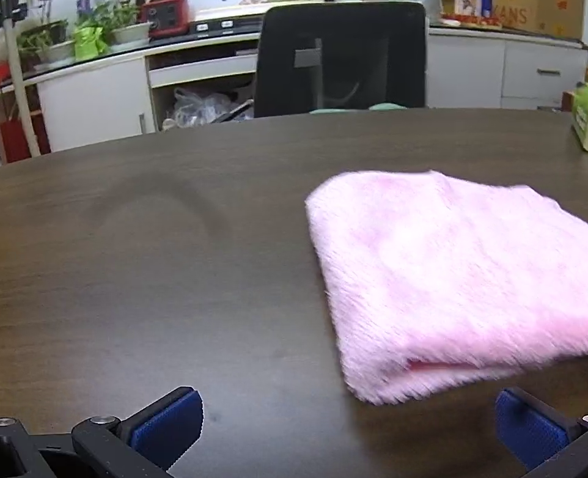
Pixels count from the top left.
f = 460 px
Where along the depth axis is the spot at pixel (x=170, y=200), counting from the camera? 36.0 centimetres.
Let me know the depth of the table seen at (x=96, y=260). 28.8 centimetres.
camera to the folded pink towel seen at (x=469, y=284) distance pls 19.1 centimetres.
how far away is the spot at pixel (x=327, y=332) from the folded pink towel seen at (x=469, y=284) 6.9 centimetres.
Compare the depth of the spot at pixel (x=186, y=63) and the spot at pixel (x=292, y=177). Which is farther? The spot at pixel (x=186, y=63).
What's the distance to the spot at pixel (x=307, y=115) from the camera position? 55.6 centimetres.
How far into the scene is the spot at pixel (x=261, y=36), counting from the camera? 108.5 centimetres.
